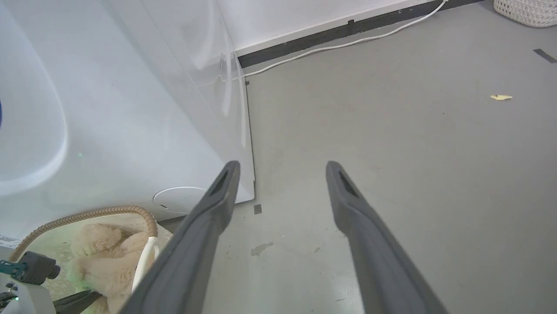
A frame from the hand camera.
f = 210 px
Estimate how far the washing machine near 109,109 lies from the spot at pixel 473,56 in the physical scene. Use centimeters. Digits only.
81.8
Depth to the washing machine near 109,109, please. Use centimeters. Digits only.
21.6
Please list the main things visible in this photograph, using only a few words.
White appliance, baskets, fluffy item, cable, gripper, grey floor
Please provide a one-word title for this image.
Laundry
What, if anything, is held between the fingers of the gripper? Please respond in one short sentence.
The gripper is not holding anything.
